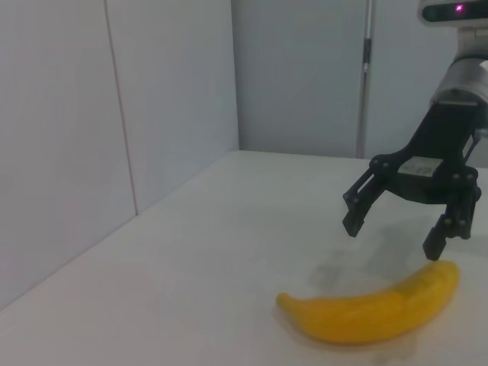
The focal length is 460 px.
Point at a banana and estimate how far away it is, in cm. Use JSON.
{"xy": [373, 311], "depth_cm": 39.4}
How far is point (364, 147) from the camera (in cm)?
88.1
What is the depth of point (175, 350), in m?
0.39
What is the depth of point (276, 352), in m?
0.38
